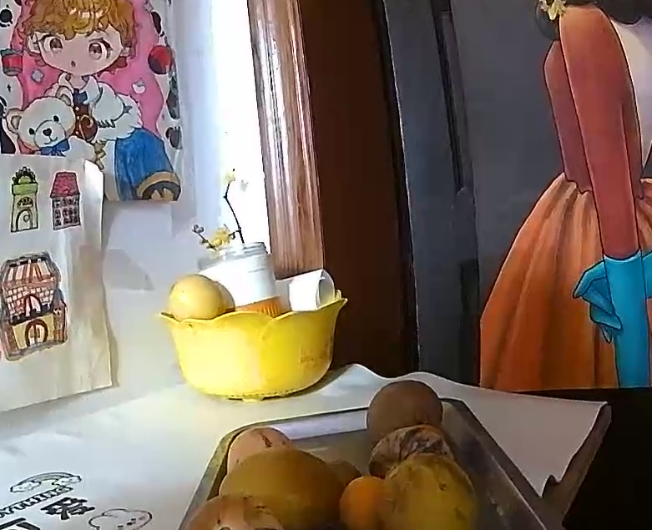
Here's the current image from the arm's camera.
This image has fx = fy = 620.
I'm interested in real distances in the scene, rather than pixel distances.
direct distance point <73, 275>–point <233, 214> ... 21.7 centimeters
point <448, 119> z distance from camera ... 93.9 centimeters
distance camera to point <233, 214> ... 76.5 centimeters
